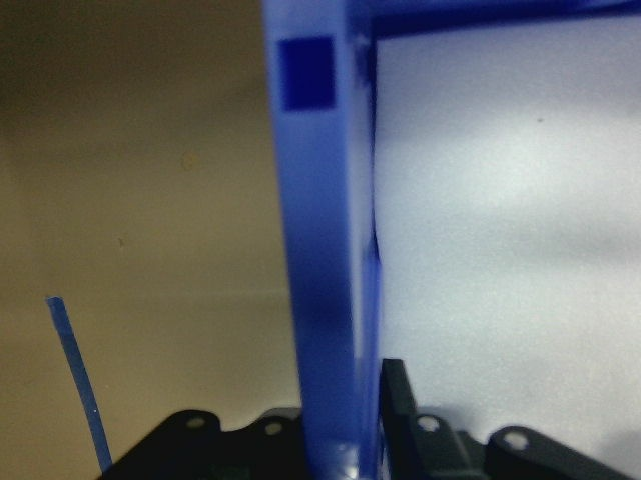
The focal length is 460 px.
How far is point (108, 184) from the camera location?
22.5 cm

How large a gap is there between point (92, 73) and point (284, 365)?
16.9cm

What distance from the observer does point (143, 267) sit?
0.780ft

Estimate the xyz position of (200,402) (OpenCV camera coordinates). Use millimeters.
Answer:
(-70, 92, 262)

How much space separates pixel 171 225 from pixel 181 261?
0.76 inches

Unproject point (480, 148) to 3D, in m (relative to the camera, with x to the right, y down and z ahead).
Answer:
(0.060, -0.035, 0.178)

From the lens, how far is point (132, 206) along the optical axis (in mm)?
227

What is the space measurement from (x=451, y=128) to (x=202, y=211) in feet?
0.394

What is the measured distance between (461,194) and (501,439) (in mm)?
102

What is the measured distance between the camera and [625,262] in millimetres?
185

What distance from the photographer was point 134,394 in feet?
0.875

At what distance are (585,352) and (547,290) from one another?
0.112ft

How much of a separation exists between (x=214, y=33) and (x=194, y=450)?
0.164 meters

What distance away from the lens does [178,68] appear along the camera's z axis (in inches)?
7.97

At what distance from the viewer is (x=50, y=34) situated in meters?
0.204

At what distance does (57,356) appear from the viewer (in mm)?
264

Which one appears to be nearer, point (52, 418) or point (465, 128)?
point (465, 128)

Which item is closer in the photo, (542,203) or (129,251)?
(542,203)

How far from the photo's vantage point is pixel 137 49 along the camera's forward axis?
202 mm

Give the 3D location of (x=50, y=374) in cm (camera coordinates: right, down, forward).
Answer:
(-16.0, 7.8, 26.9)

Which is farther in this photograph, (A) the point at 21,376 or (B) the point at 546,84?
(A) the point at 21,376
